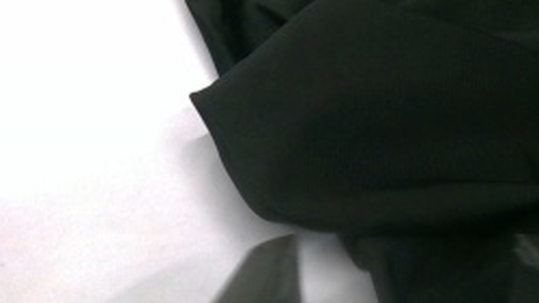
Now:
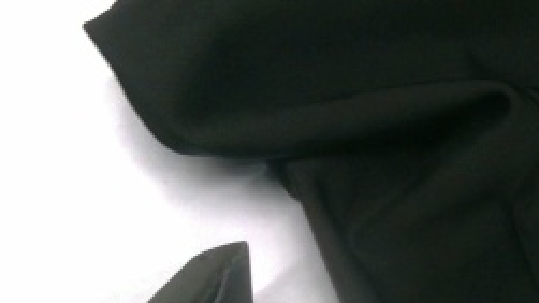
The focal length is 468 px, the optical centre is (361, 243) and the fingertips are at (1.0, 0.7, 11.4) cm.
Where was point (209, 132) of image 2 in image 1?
[296, 204]
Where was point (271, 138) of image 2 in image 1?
[352, 216]
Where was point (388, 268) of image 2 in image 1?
out of view
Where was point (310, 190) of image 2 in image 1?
[380, 266]
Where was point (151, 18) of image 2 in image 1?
[253, 97]
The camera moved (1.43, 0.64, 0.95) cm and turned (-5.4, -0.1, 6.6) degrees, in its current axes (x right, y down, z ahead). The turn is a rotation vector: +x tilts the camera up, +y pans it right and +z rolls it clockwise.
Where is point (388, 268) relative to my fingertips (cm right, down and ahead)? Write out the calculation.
Match in image 1: out of view, so can't triangulate
Depth ≈ 10.4 cm
Right of the camera = (x − centre x) × depth / focal length = (388 − 361) × 10.4 / 468 = 0.6 cm
Down from the camera = (y − centre y) × depth / focal length = (268 − 243) × 10.4 / 468 = 0.6 cm
From the fingertips = (right, down, depth) − fingertips = (0.6, 0.6, 10.4) − (1.0, 0.7, 11.4) = (-0.4, -0.1, -1.0) cm
Would the fingertips close on that exact spot? yes
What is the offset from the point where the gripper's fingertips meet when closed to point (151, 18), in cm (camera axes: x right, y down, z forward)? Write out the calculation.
Match in image 1: (253, 97)
Lens distortion: small
Corrected for the turn = (253, 97) rotated by (5.4, 0.1, -6.6) degrees = (231, 61)
Shift in x = 231 − 151 = 80 px
Pixels from centre = 231 − 361 = -130 px
Depth = (focal length × move right − pixels from centre × move ahead) / shift = (468 × 1.43 − (-130) × 0.95) / 80 = (669.24 − (-123.5)) / 80 = 792.74 / 80 = 9.9 cm
Right of the camera = (x − centre x) × depth / focal length = (151 − 361) × 9.9 / 468 = -4.4 cm
Down from the camera = (y − centre y) × depth / focal length = (18 − 243) × 9.9 / 468 = -4.8 cm
From the fingertips = (right, down, depth) − fingertips = (-4.4, -4.8, 9.9) − (1.0, 0.7, 11.4) = (-5.4, -5.5, -1.5) cm
Would the fingertips close on that exact spot? no
